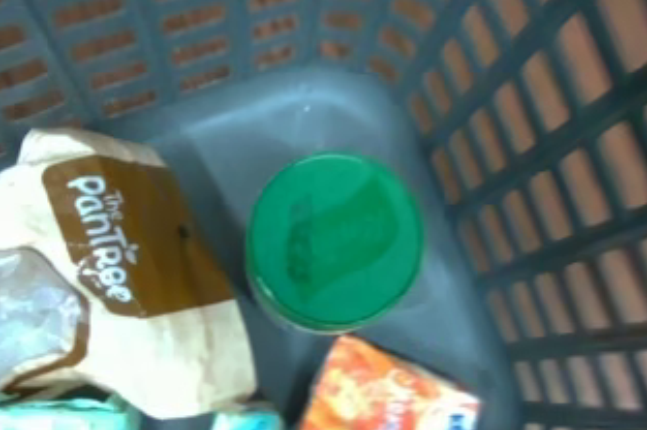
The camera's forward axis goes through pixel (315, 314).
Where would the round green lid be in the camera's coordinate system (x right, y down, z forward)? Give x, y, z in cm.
(0.8, -3.4, 24.6)
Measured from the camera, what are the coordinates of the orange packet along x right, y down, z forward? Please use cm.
(3.2, 4.6, 29.6)
